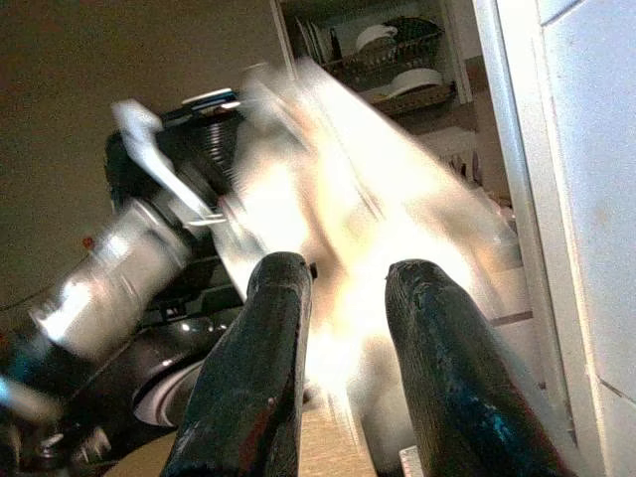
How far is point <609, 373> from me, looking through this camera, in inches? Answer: 14.4 in
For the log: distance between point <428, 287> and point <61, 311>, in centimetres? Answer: 29.0 cm
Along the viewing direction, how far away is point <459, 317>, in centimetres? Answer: 6.9 cm
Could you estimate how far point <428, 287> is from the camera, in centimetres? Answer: 8.0 cm
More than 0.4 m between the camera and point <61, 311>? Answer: no
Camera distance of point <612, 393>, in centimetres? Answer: 36.8 cm
